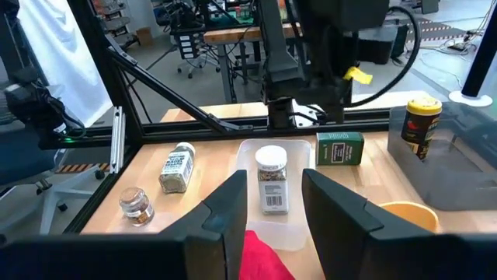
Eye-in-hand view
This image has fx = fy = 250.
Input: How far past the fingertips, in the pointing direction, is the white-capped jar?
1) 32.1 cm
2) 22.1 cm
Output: 2)
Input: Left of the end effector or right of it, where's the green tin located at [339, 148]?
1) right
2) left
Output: 1)
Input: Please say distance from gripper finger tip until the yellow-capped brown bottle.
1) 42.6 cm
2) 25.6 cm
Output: 1)
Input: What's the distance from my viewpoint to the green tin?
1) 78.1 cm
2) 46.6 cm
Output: 2)
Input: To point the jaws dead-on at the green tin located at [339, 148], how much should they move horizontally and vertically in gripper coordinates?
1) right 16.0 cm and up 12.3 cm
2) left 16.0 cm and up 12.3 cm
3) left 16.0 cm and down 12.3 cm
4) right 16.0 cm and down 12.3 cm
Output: 4)
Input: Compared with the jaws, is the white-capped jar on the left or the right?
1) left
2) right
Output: 2)
